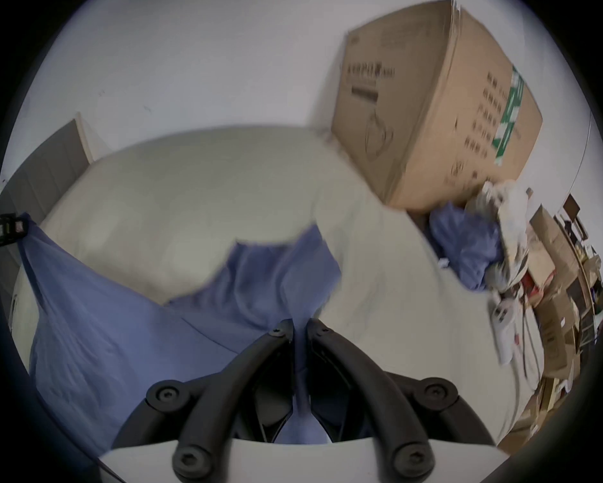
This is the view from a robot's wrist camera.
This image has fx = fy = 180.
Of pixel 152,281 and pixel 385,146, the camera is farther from pixel 385,146.
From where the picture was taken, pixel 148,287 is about 202 mm away.
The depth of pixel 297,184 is 393 mm.
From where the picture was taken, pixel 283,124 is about 721 mm away.
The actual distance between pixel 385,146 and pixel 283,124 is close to 540 mm.
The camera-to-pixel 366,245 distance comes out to 303 mm.
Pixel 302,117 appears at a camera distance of 735 mm.
